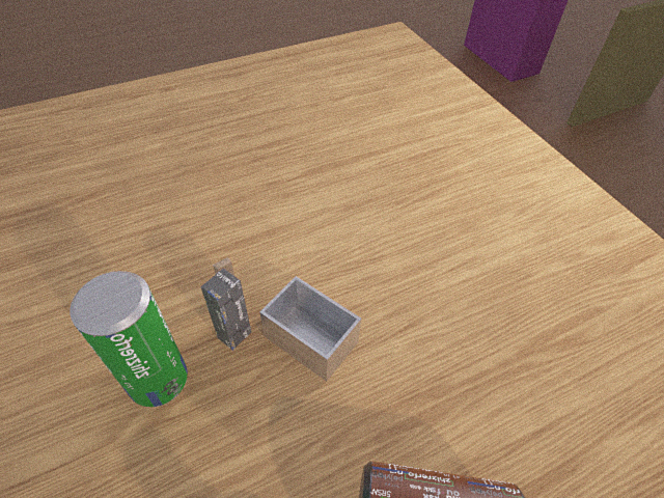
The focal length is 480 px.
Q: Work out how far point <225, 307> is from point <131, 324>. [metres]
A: 0.09
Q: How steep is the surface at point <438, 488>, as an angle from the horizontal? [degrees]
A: 31
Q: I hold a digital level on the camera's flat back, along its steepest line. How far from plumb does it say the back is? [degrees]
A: 51
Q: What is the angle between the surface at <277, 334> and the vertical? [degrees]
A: 0
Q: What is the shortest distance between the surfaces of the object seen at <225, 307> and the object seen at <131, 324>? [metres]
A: 0.04
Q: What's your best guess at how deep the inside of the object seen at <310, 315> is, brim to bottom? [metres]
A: 0.04
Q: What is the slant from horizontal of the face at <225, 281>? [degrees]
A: 0
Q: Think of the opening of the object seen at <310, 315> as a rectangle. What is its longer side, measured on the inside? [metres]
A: 0.07
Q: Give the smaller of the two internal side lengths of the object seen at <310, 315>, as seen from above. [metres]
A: 0.04
